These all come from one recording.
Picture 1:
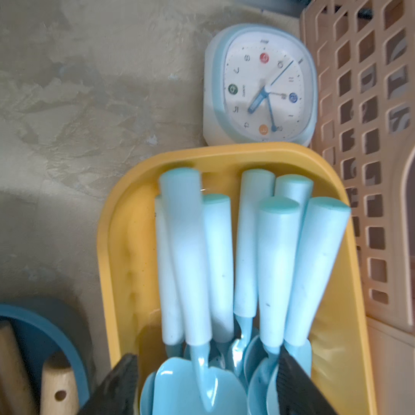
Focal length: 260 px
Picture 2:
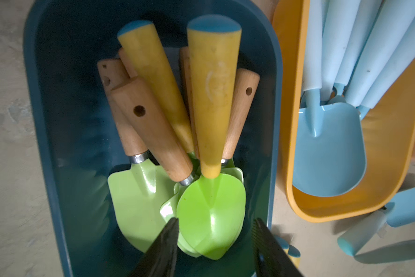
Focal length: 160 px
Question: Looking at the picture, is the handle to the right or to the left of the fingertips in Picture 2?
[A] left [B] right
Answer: [A]

